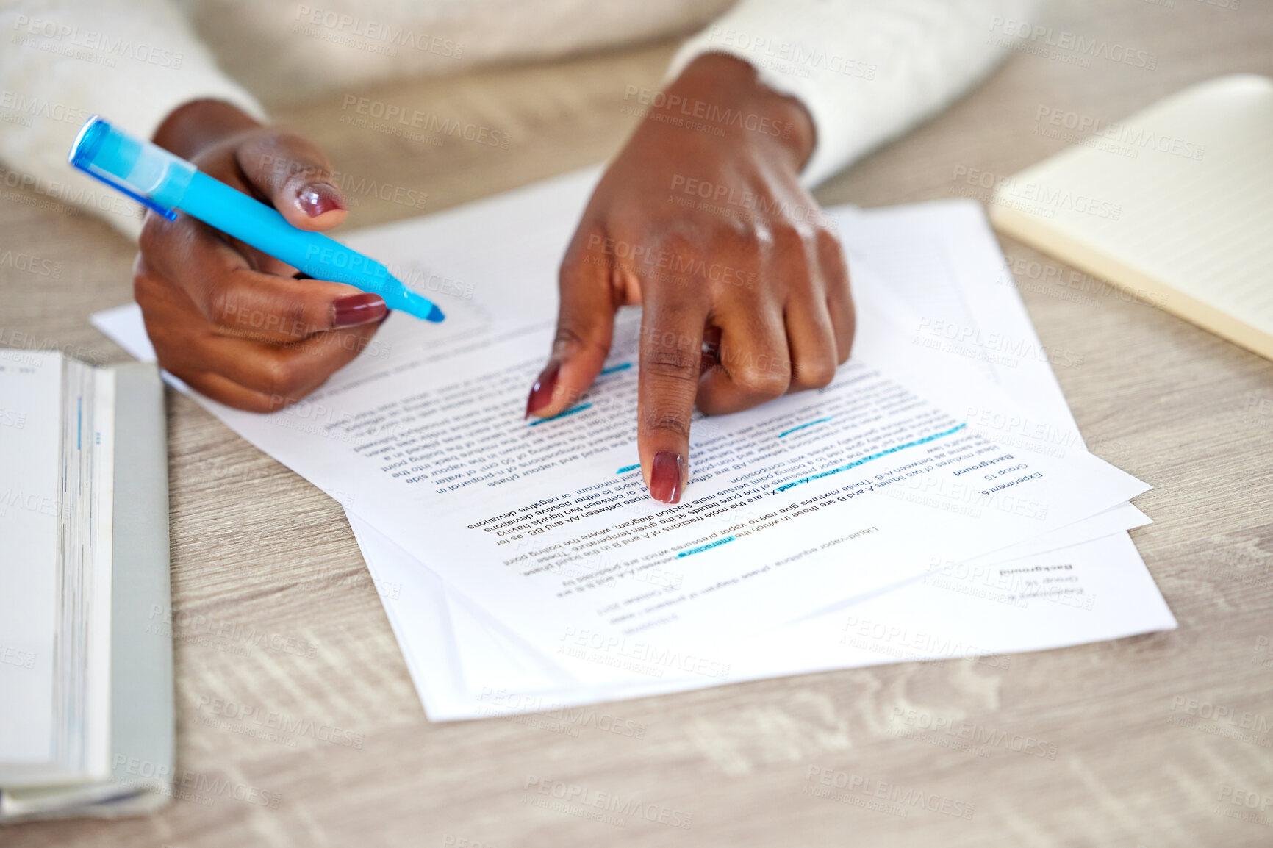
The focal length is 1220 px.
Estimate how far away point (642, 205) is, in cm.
46.5
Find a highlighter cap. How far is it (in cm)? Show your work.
Location: (131, 166)
Edge pixels: (76, 137), (185, 195)
Apparent size = √((185 − 76)² + (195 − 137)²) = 123 px
True size ≈ 4.0 cm
Distance from the camera = focal length × true size / apparent size = 1220 × 4.0 / 123 = 39.7 cm
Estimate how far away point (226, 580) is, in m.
0.373
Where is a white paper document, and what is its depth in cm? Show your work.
Location: (752, 500)
Edge pixels: (104, 325), (1142, 516)
Apparent size = √((1142 − 104)² + (516 − 325)²) = 1055 px
True size ≈ 33.8 cm
Distance from the camera = focal length × true size / apparent size = 1220 × 33.8 / 1055 = 39.1 cm
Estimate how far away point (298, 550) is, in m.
0.382
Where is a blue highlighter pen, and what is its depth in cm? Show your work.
Location: (229, 214)
Edge pixels: (76, 138), (443, 316)
Apparent size = √((443 − 76)² + (316 − 138)²) = 408 px
True size ≈ 13.5 cm
Distance from the camera = focal length × true size / apparent size = 1220 × 13.5 / 408 = 40.4 cm
